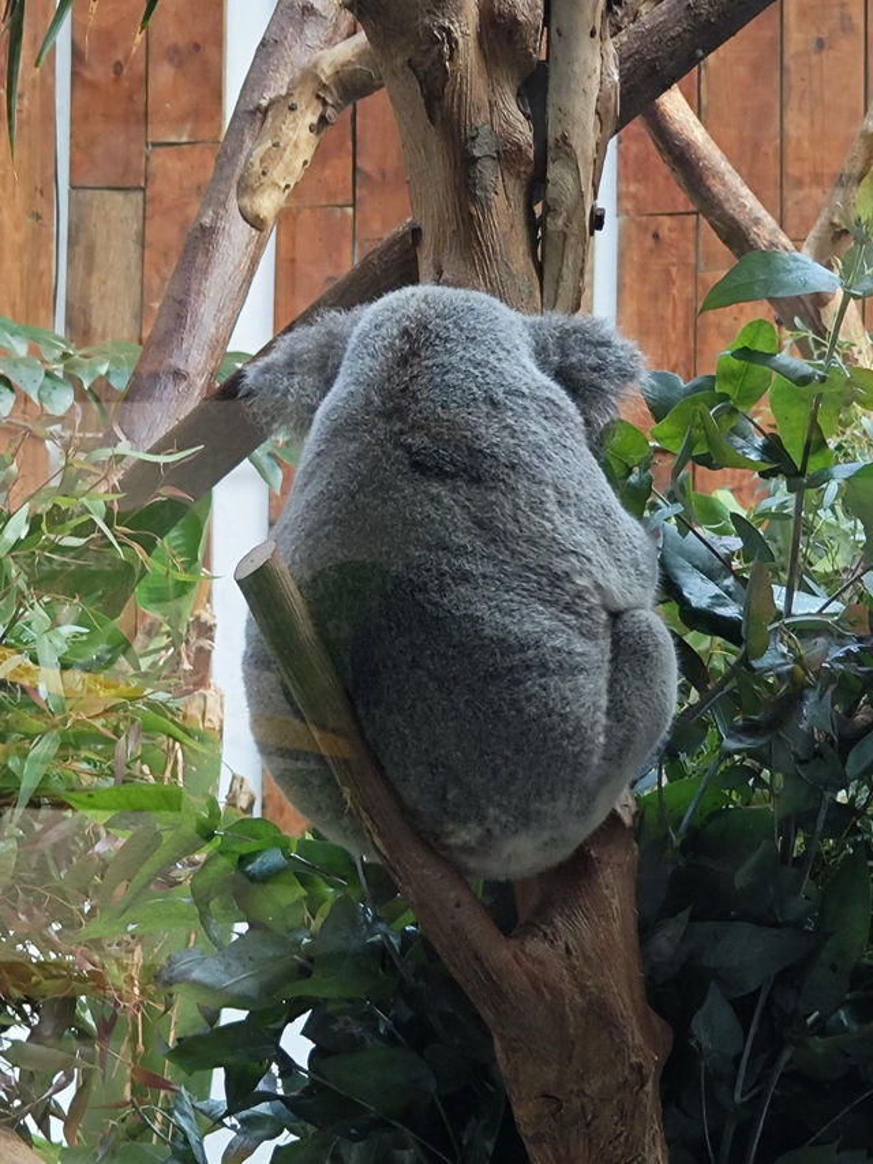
Q1. Can you tell how far the bare branch seen at <514, 969> is from the camera? In feet, please. A rough figure will do.
A1. 6 ft

Q2. Work out how far the koala is from the camera's viewpoint.
A: 3 ft
B: 5 ft
A2. B: 5 ft

Q3. What depth does the camera see the tree branch seen at <225, 408> at?
A: 16 ft
B: 35 ft
C: 8 ft
D: 74 ft
A3. C: 8 ft

Q4. how far away is the spot at <212, 3> from the camera in this shot
A: 8 ft
B: 17 ft
A4. A: 8 ft

Q5. is the spot at <534, 328> closer than 3 ft to the camera
A: No
B: Yes
A5. A: No

